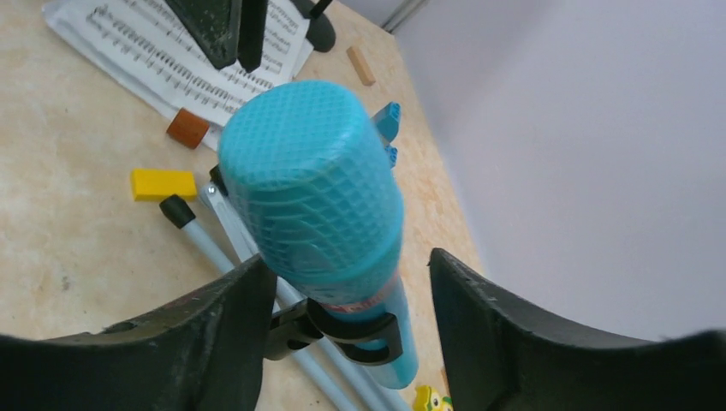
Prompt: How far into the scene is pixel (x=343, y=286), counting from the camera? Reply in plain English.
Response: Measured from the camera, pixel (x=343, y=286) is 3.9 in away.

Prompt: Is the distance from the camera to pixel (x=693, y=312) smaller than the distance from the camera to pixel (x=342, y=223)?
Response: No.

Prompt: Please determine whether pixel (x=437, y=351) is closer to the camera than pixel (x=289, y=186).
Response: No.

